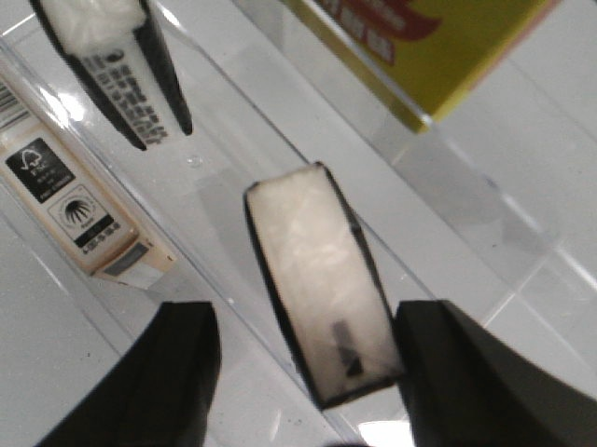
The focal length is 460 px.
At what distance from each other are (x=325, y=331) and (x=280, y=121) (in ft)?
0.638

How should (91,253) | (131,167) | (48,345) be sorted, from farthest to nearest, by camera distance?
(131,167), (48,345), (91,253)

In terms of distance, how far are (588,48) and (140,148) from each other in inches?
12.10

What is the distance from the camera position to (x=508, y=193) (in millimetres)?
286

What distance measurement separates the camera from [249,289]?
0.254 m

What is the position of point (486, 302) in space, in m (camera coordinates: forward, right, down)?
(0.268, 0.111, 0.052)

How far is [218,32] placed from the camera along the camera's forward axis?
28.8cm

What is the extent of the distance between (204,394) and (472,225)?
22.0 cm

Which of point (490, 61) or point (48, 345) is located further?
point (48, 345)

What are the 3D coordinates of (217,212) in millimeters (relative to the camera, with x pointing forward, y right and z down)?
(261, -44, 0)

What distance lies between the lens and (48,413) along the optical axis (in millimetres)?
230

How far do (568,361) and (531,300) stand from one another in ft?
0.129

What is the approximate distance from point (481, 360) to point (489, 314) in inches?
7.83

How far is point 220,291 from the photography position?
252 mm

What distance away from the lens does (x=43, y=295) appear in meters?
0.242

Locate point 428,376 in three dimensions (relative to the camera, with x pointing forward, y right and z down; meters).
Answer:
(0.087, 0.025, 0.031)

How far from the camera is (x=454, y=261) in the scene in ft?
0.892

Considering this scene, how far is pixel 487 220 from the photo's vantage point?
28.0 cm

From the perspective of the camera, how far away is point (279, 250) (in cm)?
10.8

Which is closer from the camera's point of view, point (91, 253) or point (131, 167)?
point (91, 253)

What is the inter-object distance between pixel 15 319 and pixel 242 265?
11.8 cm

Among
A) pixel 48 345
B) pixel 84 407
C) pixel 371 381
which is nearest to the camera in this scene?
pixel 84 407

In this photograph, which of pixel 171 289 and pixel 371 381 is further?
pixel 171 289
